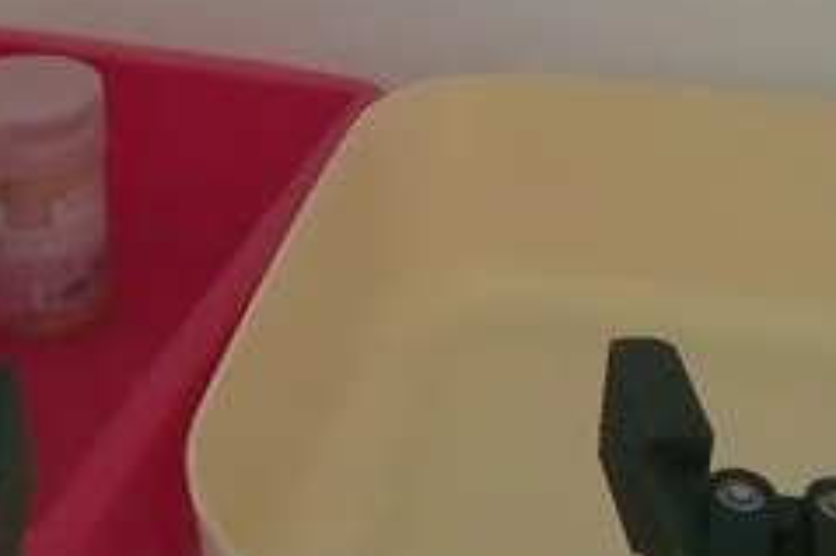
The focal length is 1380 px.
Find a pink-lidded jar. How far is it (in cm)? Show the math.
Location: (26, 117)
Endpoints: (19, 56), (42, 335)
Size in pixels = √((42 − 19)² + (335 − 56)²) = 280 px
True size ≈ 8.7 cm
Distance from the camera = focal length × true size ÷ size in pixels = 1380 × 8.7 ÷ 280 = 42.9 cm
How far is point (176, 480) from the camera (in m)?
0.31
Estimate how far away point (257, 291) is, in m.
0.32
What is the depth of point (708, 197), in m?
0.43
